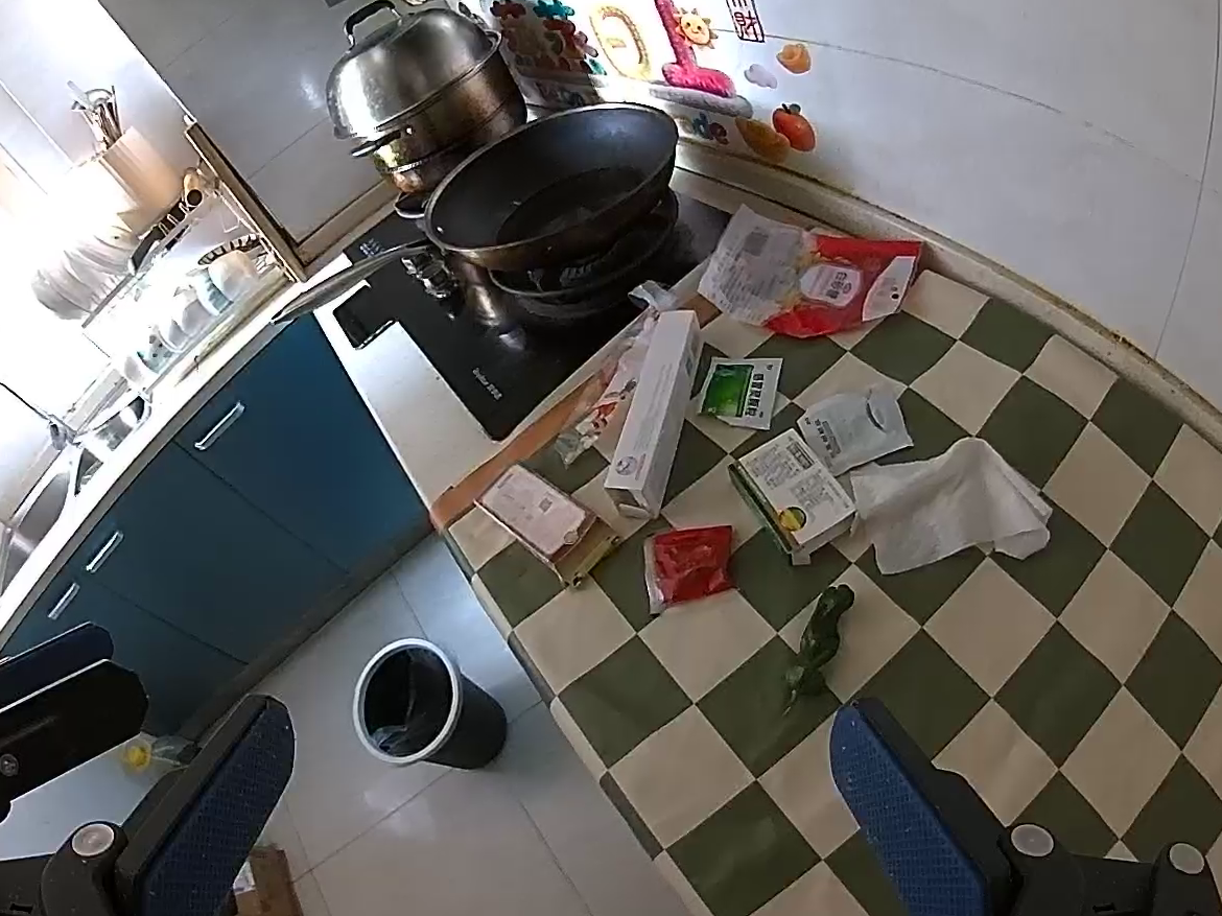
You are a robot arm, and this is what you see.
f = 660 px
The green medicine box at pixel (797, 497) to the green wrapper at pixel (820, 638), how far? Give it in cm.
11.9 cm
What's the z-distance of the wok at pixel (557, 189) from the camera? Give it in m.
0.805 m
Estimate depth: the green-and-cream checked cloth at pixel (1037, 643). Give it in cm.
37.6 cm
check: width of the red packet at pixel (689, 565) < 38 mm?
no
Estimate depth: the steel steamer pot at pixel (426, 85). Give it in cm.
80.2 cm
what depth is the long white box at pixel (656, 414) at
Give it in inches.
22.6 in
